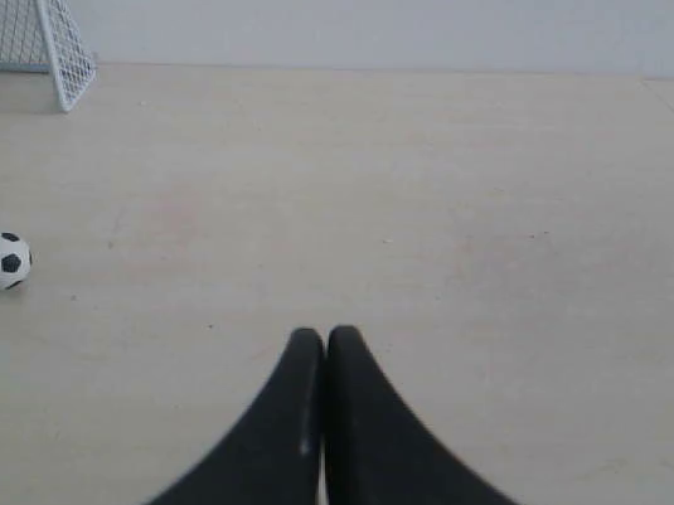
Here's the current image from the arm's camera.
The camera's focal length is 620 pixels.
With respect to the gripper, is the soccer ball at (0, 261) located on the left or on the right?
left
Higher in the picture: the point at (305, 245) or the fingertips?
the point at (305, 245)
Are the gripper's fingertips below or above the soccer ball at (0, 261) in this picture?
below
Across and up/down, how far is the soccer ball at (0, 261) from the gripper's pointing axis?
left 7.4 inches, down 3.3 inches
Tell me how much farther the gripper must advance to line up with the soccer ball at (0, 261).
8.9 inches
